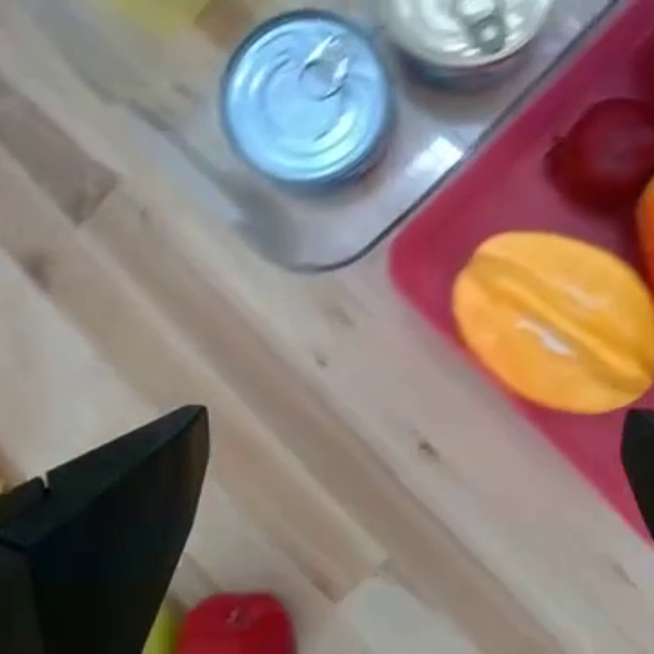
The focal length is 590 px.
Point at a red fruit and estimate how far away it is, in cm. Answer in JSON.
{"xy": [238, 624], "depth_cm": 29.7}
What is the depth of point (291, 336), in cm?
33.2
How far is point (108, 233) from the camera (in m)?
0.34
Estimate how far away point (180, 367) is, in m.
0.34
